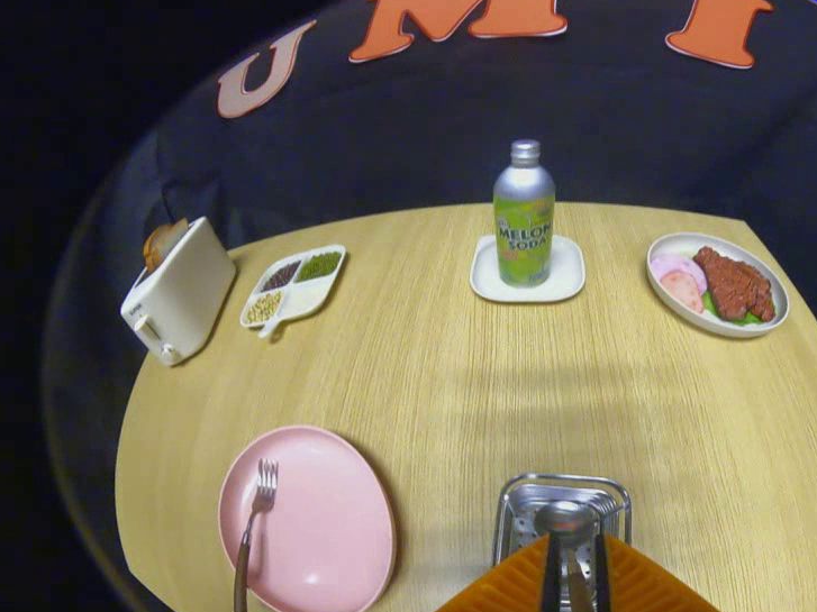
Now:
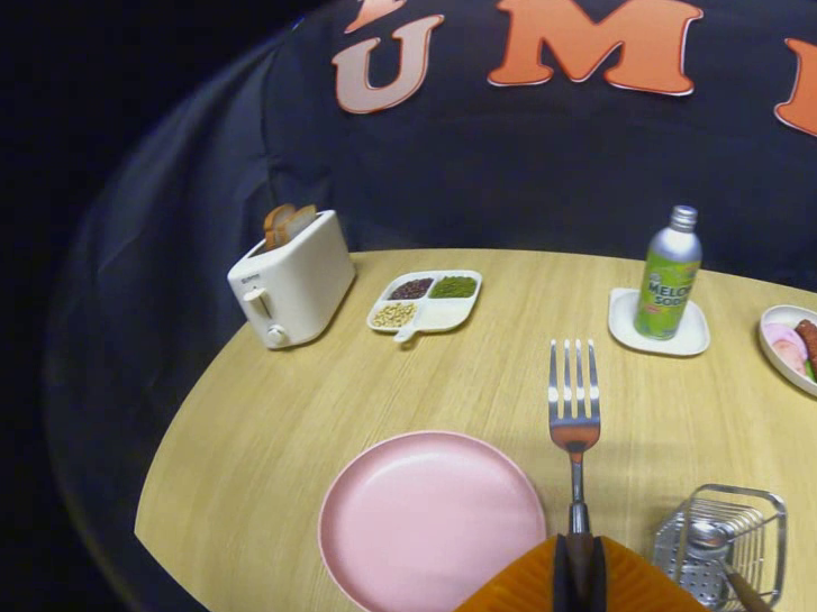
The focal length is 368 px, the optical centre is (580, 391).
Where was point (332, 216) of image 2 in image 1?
[202, 224]
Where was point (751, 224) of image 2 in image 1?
[641, 152]
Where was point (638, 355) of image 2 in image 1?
[501, 307]
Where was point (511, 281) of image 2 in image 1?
[378, 248]
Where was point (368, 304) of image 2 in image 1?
[242, 301]
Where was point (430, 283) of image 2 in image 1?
[298, 266]
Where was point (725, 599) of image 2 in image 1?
hidden
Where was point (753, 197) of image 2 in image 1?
[641, 123]
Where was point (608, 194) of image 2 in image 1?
[478, 140]
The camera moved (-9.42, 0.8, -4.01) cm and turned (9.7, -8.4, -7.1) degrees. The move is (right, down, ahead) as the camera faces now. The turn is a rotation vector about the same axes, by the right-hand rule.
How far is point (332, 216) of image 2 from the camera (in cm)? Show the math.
In image 1: (202, 224)
Lens distortion: too large to triangulate
Depth by eye ≈ 43.2 cm
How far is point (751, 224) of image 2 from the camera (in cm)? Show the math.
In image 1: (641, 152)
Lens distortion: too large to triangulate
Depth by eye ≈ 59.1 cm
